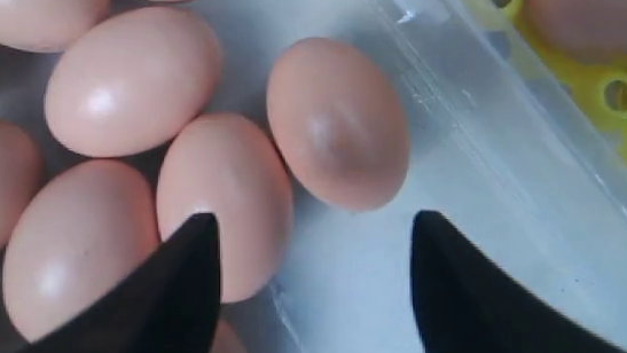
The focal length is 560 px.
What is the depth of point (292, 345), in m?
0.203
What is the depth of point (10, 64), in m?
0.206
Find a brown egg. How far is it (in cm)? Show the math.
Location: (222, 170)
Opposite edges: (174, 143), (282, 258)
Size in pixels = √((282 − 174)² + (258 − 143)²) = 158 px
Actual size ≈ 4.7 cm
Depth = focal length × actual size ÷ size in pixels = 560 × 4.7 ÷ 158 = 16.7 cm
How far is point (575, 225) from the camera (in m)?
0.214
